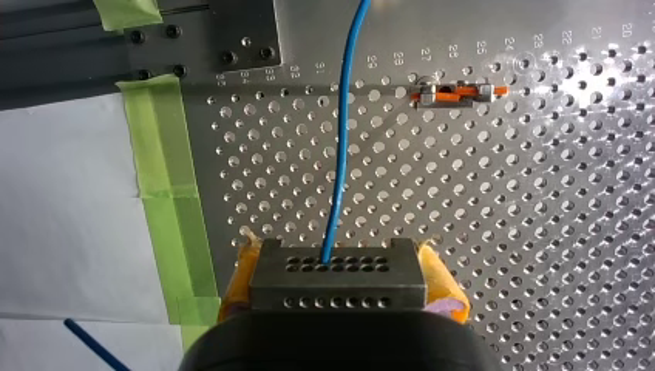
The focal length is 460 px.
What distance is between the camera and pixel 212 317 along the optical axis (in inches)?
16.51

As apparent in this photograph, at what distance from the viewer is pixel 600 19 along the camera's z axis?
0.330m

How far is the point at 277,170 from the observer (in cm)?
38.1

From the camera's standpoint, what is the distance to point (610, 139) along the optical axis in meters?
0.348

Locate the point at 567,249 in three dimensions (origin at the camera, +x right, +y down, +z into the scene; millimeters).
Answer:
(189, 41, 371)

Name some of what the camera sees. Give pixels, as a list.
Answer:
- grey connector (337, 271)
- blue cable (340, 155)

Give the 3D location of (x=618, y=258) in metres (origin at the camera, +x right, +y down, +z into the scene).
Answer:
(0.227, 0.047, 0.367)

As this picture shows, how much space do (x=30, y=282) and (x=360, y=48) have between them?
1.211ft

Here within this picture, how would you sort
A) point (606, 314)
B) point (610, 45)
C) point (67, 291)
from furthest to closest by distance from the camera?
point (67, 291)
point (606, 314)
point (610, 45)

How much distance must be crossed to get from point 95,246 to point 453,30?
13.83 inches

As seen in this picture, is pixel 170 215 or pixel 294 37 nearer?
pixel 294 37

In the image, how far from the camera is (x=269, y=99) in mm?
368

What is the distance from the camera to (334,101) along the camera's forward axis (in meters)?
0.363

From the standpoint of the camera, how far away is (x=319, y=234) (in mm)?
390

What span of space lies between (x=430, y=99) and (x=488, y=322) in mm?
192

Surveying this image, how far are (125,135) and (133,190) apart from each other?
47 millimetres

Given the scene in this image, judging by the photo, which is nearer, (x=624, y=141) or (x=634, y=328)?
(x=624, y=141)

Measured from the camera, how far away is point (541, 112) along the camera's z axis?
348 millimetres
